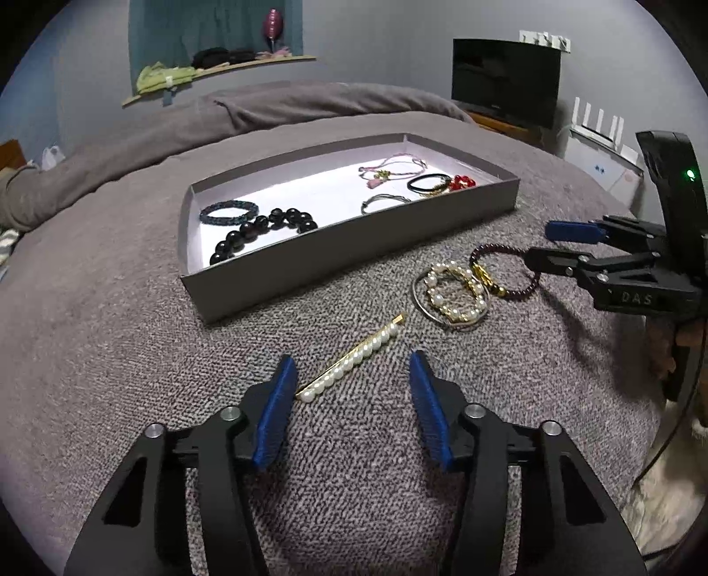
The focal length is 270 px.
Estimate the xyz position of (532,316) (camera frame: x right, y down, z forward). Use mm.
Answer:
(117, 16, 151)

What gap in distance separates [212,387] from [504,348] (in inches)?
6.14

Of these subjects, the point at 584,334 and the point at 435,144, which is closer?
the point at 584,334

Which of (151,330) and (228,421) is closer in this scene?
(228,421)

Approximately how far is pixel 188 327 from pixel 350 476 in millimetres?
123

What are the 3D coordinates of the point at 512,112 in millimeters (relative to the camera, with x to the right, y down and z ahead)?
(825, -937, 1014)

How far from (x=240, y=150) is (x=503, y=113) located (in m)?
1.37

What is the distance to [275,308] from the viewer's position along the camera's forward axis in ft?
0.49

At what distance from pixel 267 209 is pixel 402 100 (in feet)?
2.39

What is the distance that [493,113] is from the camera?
1.12 m

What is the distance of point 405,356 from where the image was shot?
127 mm

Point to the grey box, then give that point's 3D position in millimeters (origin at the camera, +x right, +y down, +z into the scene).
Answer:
(354, 247), at (0, -27, 163)

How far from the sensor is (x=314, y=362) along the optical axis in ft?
0.41

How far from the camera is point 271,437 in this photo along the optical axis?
0.240ft

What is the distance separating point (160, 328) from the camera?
5.59 inches

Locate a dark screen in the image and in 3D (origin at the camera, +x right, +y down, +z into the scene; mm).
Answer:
(504, 80), at (787, -1103, 936)

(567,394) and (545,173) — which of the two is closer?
(567,394)

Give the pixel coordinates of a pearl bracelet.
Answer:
(436,301)

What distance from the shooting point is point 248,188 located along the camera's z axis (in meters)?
0.28

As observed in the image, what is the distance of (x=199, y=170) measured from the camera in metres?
0.39
